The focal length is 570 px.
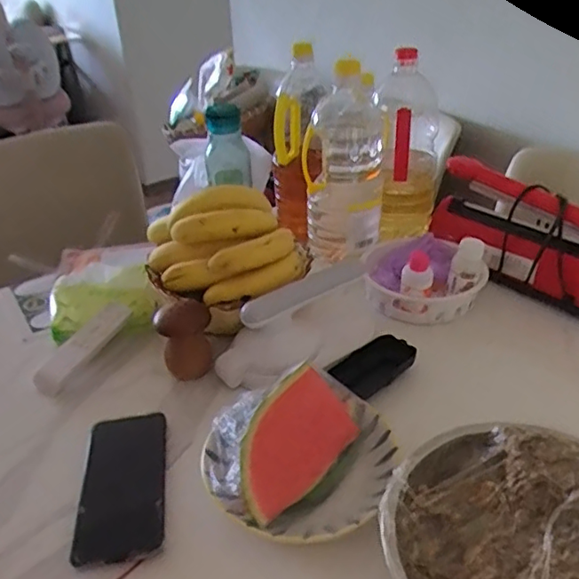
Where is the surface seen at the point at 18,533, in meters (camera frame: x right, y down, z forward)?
(-0.234, 0.211, 0.494)

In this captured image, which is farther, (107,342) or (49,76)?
(49,76)

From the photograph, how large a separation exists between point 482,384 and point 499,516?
8.14 inches

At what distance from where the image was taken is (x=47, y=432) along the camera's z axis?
0.588m

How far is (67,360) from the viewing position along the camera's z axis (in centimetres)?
64.3

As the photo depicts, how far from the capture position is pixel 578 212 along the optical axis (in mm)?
679

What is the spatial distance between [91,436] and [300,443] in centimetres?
21.9

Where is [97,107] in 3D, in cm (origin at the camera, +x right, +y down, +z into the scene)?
(-70.0, -66.1, 208.0)

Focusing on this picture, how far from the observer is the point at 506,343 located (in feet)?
2.213

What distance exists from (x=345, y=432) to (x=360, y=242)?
335 mm

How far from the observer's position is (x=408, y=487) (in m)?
0.445

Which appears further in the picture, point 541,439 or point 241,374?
point 241,374

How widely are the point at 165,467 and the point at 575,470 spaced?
1.127ft

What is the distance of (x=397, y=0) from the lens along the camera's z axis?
1588mm

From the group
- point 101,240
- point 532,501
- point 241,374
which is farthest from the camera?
point 101,240

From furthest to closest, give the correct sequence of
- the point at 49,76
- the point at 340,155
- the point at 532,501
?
the point at 49,76 → the point at 340,155 → the point at 532,501

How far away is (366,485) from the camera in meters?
0.507

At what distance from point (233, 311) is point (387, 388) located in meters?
0.185

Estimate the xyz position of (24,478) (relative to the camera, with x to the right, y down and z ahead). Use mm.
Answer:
(-250, 178, 540)

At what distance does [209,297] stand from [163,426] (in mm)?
152

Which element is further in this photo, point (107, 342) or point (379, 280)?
point (379, 280)

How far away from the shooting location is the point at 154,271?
0.679m

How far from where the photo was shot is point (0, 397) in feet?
2.047
